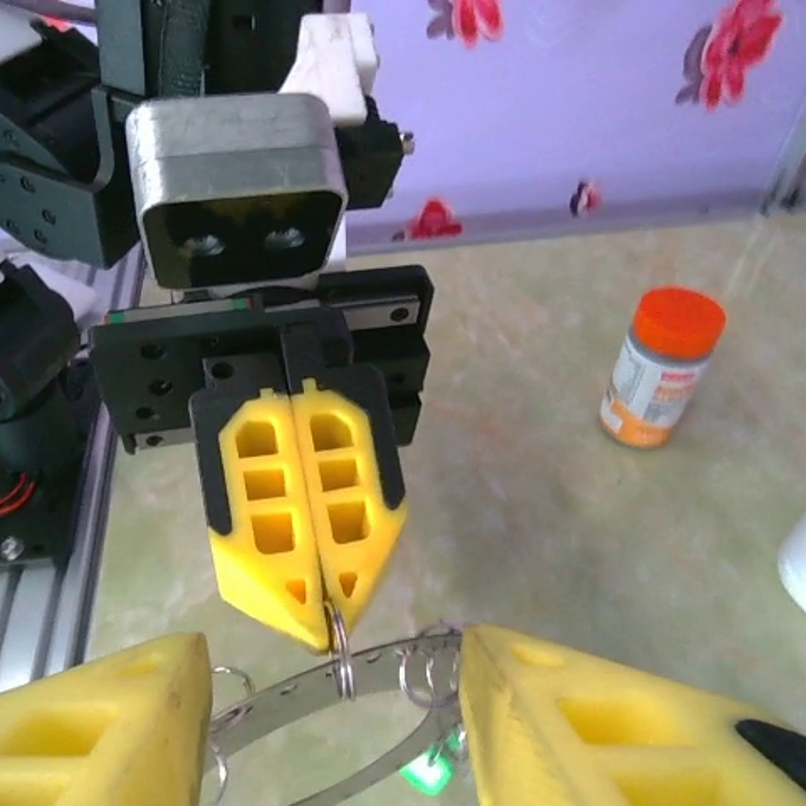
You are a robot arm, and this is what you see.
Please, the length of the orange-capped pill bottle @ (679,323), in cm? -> 11.4 cm
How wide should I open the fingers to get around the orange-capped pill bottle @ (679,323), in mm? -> 51 mm
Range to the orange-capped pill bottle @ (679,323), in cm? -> 40.4 cm
